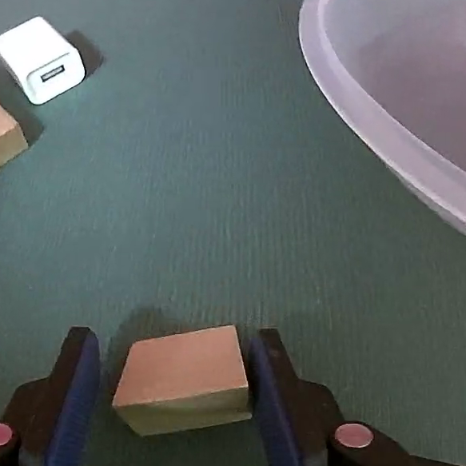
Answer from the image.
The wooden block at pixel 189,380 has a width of 1.2 in.
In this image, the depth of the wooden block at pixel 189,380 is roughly 4.4 in.
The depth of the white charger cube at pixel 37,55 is 8.5 in.
